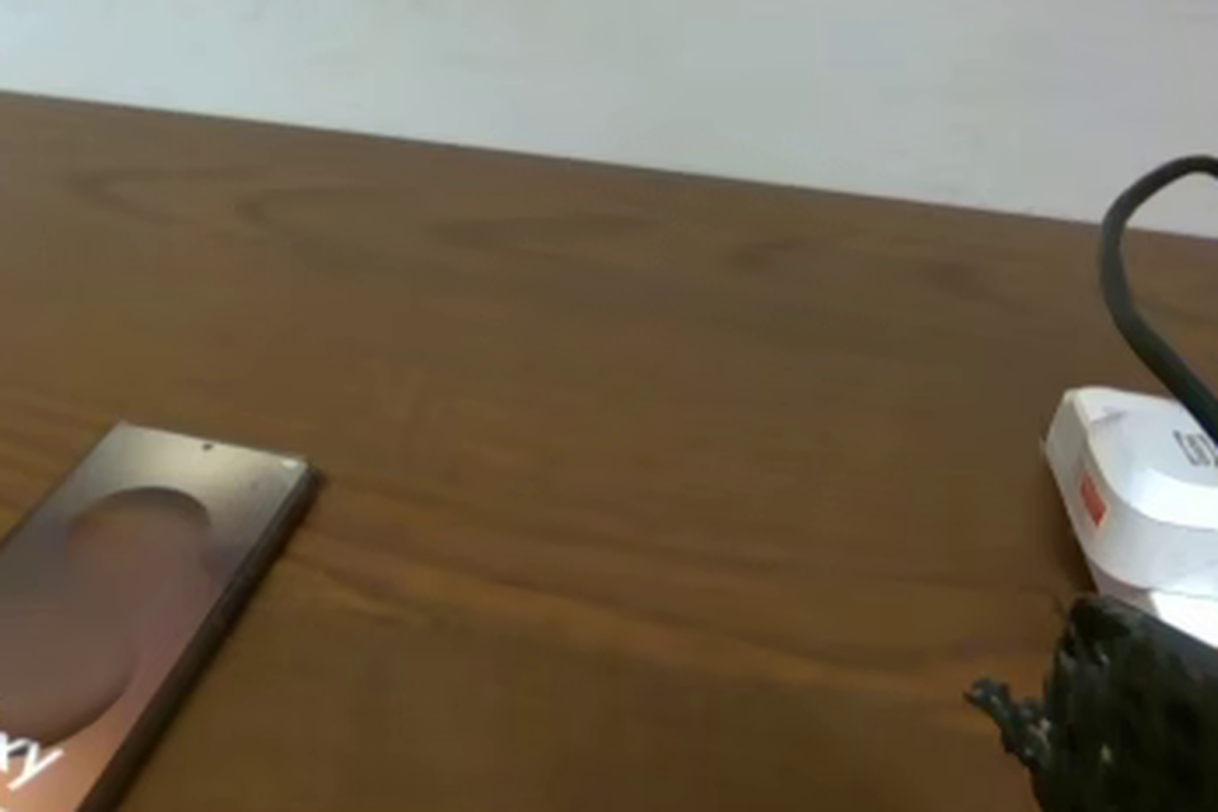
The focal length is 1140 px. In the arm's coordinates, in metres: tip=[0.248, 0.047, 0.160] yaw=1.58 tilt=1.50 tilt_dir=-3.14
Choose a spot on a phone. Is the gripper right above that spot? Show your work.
Phone: pixel (50, 663)
Going straight down, the gripper lands: below the image
Gap right in the image: about -0.104 m
Gap up in the image: about 0.155 m
Image right, in the arm's axes = (cos(yaw), sin(yaw)) = (cos(1.58), sin(1.58)) = (-0.009, 1.000)
Image up, in the arm's axes = (-sin(yaw), cos(yaw)) = (-1.000, -0.009)
Move = gap right * image right + gap up * image up = -0.104 * (-0.009, 1.000) + 0.155 * (-1.000, -0.009) = (-0.154, -0.105) m
Target = tip + move = (0.248, 0.047) + (-0.154, -0.105) = (0.094, -0.058) m
Distance to move = sqrt((-0.154)^2 + (-0.105)^2) = 0.186 m
Lined up (within 0.02 m)? 0.186 >= 0.02, so no
